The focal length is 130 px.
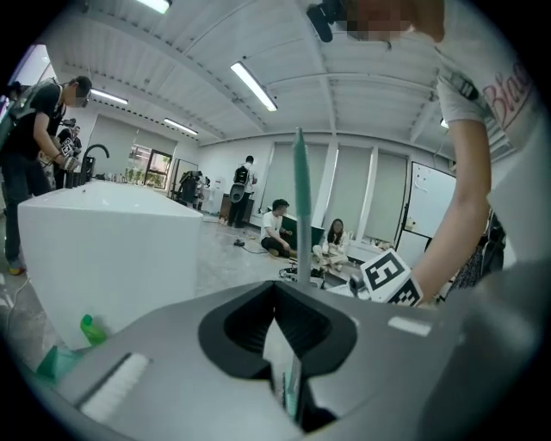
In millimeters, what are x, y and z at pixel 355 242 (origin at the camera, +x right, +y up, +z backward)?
(1673, -454, -2397)

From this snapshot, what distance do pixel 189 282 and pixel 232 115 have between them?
3.94 metres

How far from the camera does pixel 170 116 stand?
9.310 feet

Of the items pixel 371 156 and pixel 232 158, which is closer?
pixel 371 156

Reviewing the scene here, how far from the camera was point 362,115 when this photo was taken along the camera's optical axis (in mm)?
1846

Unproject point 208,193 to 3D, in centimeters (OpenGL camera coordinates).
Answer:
(-221.4, 91.5, -409.0)

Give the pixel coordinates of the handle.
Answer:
(301, 207)

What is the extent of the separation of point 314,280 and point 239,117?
398.4 cm

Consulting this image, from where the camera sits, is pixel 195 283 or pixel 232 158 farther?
pixel 232 158

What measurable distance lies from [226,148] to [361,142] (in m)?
4.11

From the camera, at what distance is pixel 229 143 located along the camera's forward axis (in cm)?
408.5

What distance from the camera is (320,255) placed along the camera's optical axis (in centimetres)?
190.5

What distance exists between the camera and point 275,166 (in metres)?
3.43

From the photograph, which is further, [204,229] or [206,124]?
[206,124]

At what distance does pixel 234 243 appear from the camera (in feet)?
6.07

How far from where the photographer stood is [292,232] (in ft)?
7.58

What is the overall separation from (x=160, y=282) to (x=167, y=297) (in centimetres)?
10.2

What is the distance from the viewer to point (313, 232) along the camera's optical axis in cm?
223.2
